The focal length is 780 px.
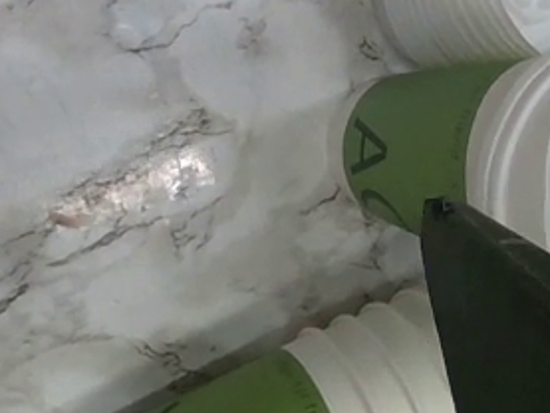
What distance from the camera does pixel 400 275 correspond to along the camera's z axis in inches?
15.10

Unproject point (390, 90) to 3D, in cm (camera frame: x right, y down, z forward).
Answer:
(4.7, -4.8, 32.0)

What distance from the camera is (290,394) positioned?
29.8 cm

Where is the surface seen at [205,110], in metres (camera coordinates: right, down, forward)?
(-0.029, -0.040, 0.316)

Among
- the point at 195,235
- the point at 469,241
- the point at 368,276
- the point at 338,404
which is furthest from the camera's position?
the point at 368,276

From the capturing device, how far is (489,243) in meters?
0.118

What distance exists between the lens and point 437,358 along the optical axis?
30.9 cm

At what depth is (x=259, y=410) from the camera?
29.4cm

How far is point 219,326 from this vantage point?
33.7 cm

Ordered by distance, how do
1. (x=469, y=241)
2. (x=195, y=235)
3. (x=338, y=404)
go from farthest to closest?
(x=195, y=235), (x=338, y=404), (x=469, y=241)

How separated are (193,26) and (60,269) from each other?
10.8cm

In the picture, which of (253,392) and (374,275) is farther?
(374,275)

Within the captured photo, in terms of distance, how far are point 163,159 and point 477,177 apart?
12.3cm

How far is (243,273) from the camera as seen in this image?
13.33 inches

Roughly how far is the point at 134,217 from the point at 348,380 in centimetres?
10.2

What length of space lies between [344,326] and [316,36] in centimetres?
12.3

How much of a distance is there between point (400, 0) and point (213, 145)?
0.099 metres

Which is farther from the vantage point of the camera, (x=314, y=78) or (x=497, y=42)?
(x=314, y=78)

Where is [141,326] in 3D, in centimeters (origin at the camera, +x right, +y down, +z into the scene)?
(-5.4, 4.8, 31.8)

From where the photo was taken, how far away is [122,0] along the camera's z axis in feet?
0.950

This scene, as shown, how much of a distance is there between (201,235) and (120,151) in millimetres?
51

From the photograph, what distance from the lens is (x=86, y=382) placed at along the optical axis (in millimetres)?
310

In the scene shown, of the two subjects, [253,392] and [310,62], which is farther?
[310,62]
